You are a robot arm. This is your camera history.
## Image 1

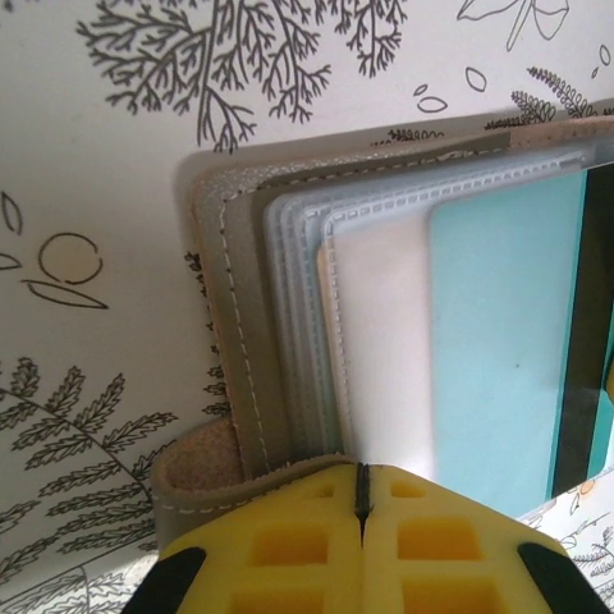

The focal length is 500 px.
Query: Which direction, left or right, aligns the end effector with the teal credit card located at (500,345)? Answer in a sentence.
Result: Relative to my fingers, the teal credit card located at (500,345) is on my right.
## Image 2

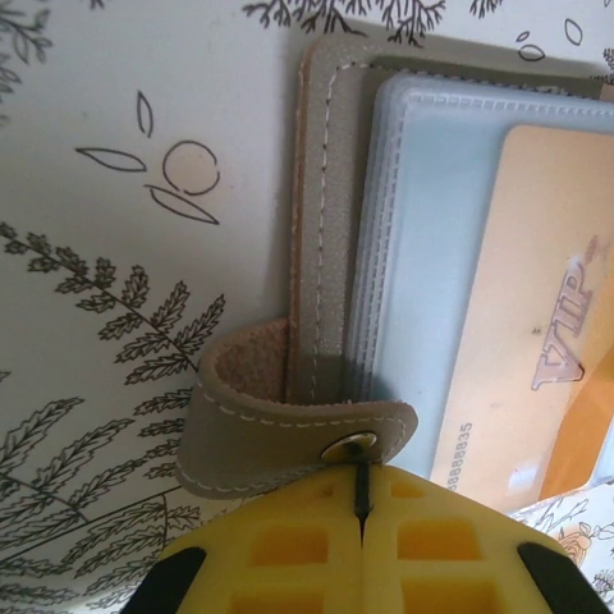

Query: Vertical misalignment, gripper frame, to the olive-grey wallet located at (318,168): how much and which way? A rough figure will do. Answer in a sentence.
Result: On the wrist cam picture, the olive-grey wallet located at (318,168) is away from where the fingers aim, vertically, by 6 cm up.
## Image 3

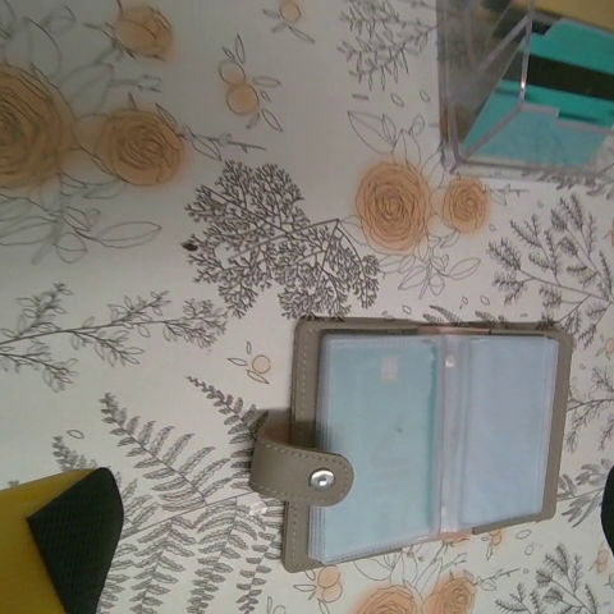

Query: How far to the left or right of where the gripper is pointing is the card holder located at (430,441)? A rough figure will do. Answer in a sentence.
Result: The TCP must translate sideways to align with the card holder located at (430,441), by 3 cm to the right.
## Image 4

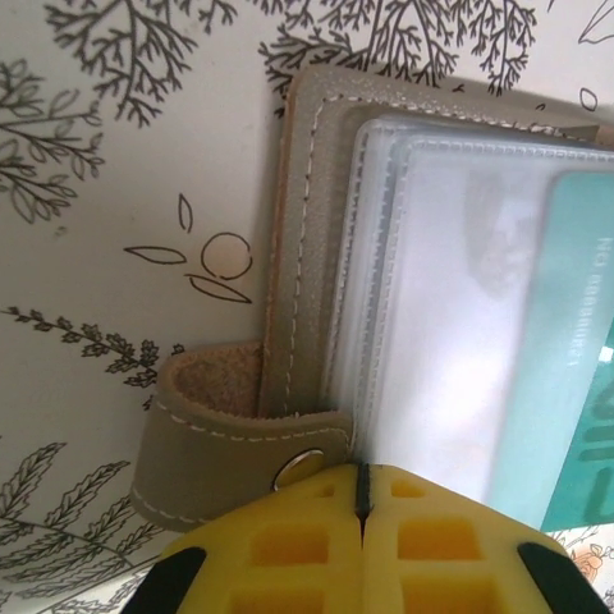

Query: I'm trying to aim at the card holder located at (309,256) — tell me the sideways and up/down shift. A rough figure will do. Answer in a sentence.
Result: The horizontal and vertical correction to target the card holder located at (309,256) is 1 cm to the left and 5 cm up.
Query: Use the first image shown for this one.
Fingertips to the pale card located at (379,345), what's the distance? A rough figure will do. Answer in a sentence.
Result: The gap between the jaw tips and the pale card located at (379,345) is about 3 cm.
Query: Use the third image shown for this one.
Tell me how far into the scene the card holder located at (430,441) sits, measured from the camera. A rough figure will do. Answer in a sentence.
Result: Looking through the camera, the card holder located at (430,441) is about 23 cm away.
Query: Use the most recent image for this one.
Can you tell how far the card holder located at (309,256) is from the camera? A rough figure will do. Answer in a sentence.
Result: The card holder located at (309,256) appears at a camera distance of 7 cm.
